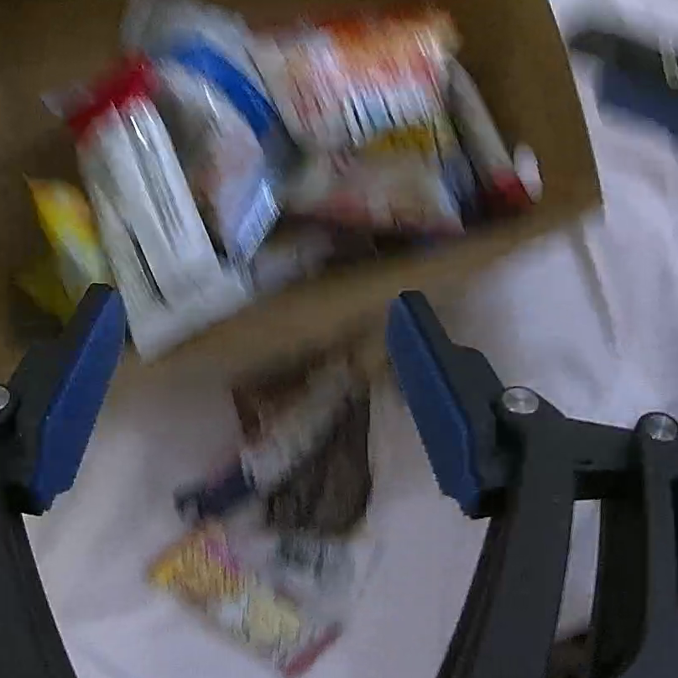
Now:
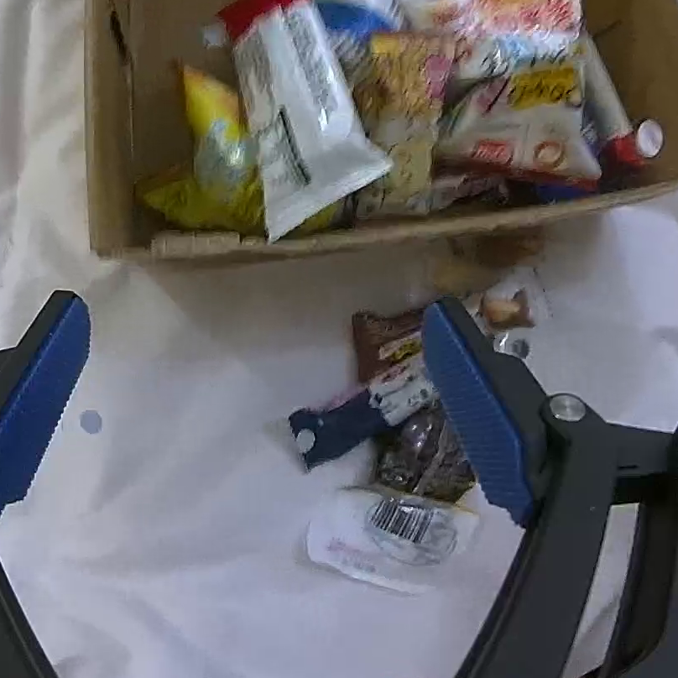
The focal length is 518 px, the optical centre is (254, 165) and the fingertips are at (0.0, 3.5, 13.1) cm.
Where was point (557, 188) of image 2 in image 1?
[425, 235]
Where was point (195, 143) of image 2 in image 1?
[50, 249]
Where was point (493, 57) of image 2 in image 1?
[349, 121]
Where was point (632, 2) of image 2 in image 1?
[508, 26]
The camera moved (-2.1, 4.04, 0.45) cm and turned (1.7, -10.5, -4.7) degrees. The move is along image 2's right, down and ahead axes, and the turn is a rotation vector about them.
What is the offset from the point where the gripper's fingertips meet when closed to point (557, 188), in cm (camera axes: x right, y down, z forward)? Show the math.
In image 1: (425, 235)
Lens distortion: significant, but it mostly cancels in the depth
Without the rotation = (425, 235) rotated by (-1.7, 10.5, 4.7) degrees = (532, 276)
Shift in y = 276 − 188 = 88 px
Pixels from centre = 276 − 165 = 111 px
Depth = (focal length × move down − pixels from centre × move ahead) / shift = (518 × 4.04 − 111 × 0.45) / 88 = (2092.72 − 49.95) / 88 = 2042.77 / 88 = 23.2 cm
Right of the camera ≈ 15.5 cm
Down from the camera ≈ 1.1 cm
Offset = (right, down, depth) − fingertips = (15.5, 1.1, 23.2) − (0.0, 3.5, 13.1) = (15.5, -2.4, 10.1) cm
Between the fingers? no
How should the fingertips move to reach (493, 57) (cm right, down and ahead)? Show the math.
In image 1: (349, 121)
Lens distortion: too large to triangulate
Depth ≈ 18.9 cm
Right of the camera ≈ 9.6 cm
Down from the camera ≈ -4.4 cm
Offset = (right, down, depth) − fingertips = (9.6, -4.4, 18.9) − (0.0, 3.5, 13.1) = (9.6, -7.9, 5.8) cm
Between the fingers? no
